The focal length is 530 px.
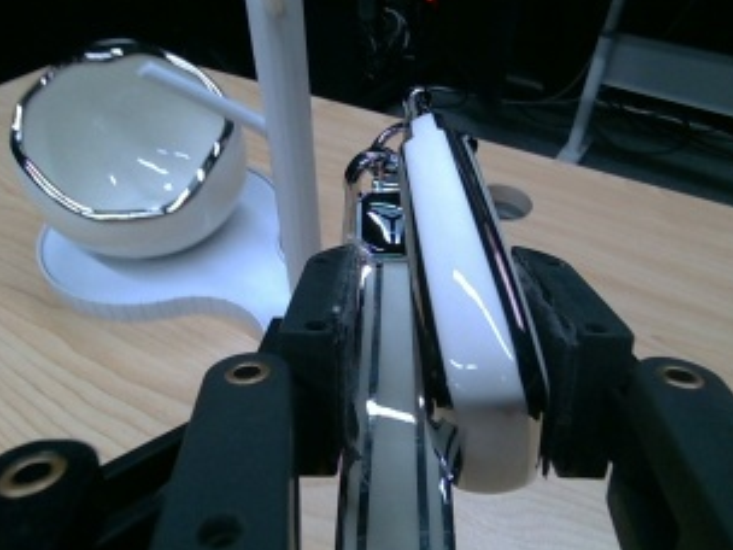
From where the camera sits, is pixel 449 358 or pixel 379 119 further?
pixel 379 119

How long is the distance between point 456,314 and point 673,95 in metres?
1.65

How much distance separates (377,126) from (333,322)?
45.5cm

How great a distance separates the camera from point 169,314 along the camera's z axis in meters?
0.33

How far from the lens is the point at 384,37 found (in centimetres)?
172.6

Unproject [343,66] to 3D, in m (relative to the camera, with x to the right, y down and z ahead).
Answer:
(-0.069, -0.648, 1.626)

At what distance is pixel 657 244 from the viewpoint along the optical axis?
1.223 feet

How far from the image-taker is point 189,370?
0.30 m

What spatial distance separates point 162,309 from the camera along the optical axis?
0.33m

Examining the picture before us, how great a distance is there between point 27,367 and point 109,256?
8.4cm

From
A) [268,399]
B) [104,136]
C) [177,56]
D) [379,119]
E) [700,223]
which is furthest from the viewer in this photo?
[379,119]

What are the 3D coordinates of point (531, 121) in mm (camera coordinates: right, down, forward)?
(576, -533, 1794)

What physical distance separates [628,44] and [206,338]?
150.1 cm

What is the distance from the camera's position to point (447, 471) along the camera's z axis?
76 mm

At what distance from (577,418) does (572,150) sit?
1691 mm

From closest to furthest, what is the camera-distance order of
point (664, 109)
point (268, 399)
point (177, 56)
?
point (268, 399), point (177, 56), point (664, 109)

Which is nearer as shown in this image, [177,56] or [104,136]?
[177,56]

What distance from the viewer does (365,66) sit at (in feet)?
5.69

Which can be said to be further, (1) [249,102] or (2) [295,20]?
(1) [249,102]

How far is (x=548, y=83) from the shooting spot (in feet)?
6.26

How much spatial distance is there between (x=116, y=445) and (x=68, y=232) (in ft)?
0.41

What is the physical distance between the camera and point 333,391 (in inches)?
3.00

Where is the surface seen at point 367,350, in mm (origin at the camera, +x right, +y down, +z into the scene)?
(0, 13, 91)
